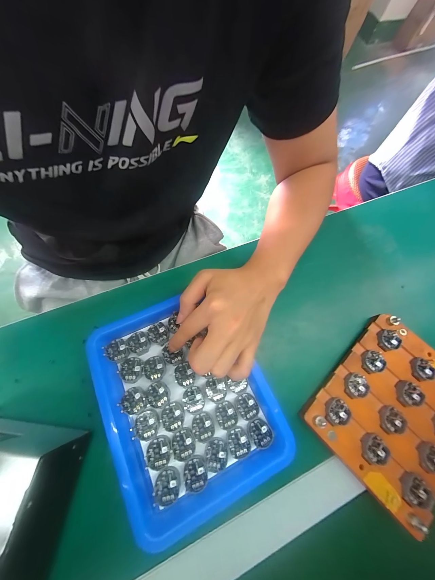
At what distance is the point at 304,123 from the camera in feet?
0.826

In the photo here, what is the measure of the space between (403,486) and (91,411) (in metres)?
0.349

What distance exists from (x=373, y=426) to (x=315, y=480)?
92mm

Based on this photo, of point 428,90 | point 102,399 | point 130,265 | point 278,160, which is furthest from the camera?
point 428,90

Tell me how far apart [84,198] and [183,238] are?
202mm

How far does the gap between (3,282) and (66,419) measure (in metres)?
1.254

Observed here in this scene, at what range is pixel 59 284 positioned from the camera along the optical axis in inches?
14.68

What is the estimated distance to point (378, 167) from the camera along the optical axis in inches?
26.73

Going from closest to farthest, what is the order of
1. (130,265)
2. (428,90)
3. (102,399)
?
(102,399) → (130,265) → (428,90)

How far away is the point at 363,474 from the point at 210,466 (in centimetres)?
16.4

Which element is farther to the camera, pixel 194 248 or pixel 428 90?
pixel 428 90

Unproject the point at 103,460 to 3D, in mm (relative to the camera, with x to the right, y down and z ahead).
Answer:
(-121, 182, 219)

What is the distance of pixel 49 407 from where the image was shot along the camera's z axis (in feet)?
0.784

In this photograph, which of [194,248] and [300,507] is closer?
[300,507]

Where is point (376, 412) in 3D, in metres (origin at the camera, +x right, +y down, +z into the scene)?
(0.186, 0.144, 0.240)

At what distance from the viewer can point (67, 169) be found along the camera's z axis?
0.204 meters

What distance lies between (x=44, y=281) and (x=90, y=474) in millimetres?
316

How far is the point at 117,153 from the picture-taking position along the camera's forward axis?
209 millimetres

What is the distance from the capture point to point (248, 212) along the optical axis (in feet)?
4.290

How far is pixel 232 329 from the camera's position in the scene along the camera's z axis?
20.1 centimetres

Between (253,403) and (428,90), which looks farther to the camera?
(428,90)

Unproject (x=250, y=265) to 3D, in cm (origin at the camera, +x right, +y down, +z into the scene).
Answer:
(4.1, -3.0, 25.7)

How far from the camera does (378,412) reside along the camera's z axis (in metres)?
0.239
